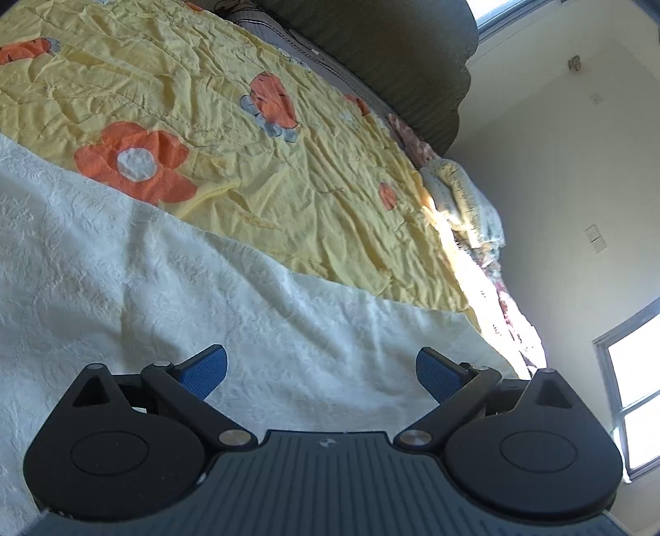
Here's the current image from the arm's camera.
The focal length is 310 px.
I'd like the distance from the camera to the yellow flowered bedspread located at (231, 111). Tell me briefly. About 303mm.
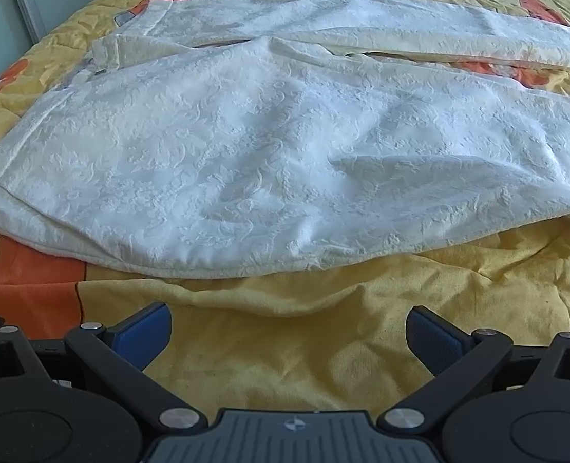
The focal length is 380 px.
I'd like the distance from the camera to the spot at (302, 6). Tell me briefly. About 391mm.
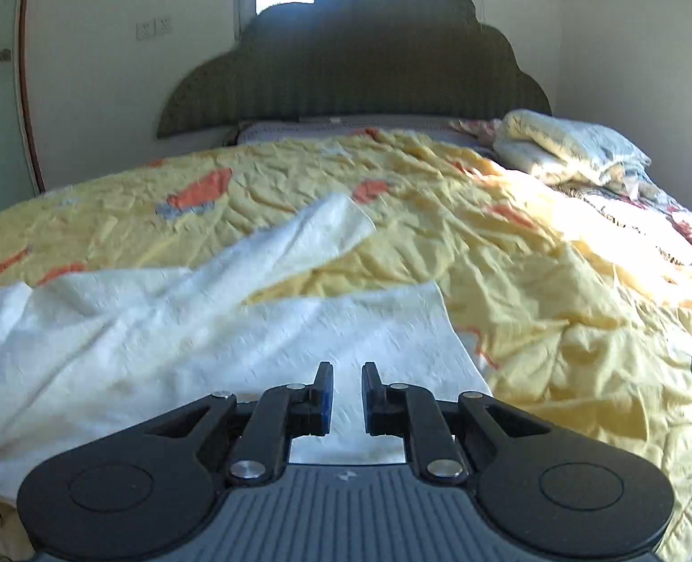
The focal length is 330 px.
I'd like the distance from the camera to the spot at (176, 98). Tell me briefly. About 1171mm.
